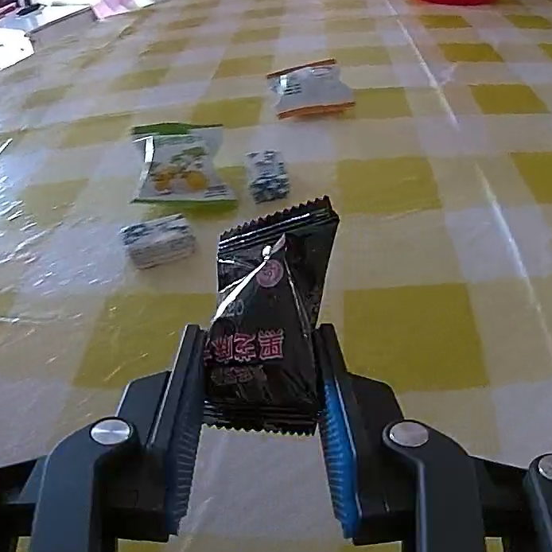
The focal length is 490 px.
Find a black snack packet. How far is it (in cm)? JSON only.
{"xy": [261, 360], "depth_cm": 10.7}
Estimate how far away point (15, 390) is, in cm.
19.1
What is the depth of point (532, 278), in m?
0.198
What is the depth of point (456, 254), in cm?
21.9
